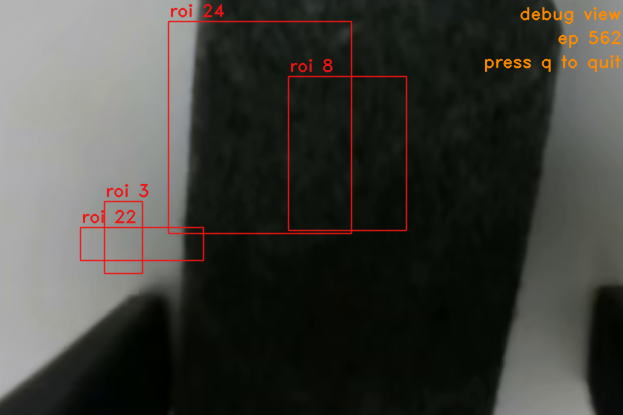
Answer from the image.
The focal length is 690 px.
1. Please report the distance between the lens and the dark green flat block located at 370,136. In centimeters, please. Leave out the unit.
11
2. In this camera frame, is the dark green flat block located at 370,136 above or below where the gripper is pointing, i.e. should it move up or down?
up
